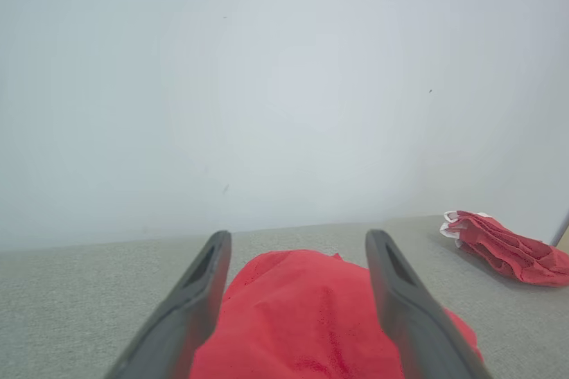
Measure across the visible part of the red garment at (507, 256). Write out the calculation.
Physical span ~ 5.1 cm
Endpoints: (500, 272), (518, 235)
Apparent span = sqrt((518 - 500)**2 + (272 - 235)**2) = 41 px
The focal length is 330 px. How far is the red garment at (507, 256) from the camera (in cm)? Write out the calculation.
Distance from the camera = focal length * physical span / apparent span = 330 * 5.1 / 41 = 41.0 cm
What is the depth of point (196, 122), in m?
0.479
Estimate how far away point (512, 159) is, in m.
0.888
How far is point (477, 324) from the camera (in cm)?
32.9
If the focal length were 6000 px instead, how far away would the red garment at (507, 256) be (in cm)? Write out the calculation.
Distance from the camera = focal length * physical span / apparent span = 6000 * 5.1 / 41 = 746.3 cm
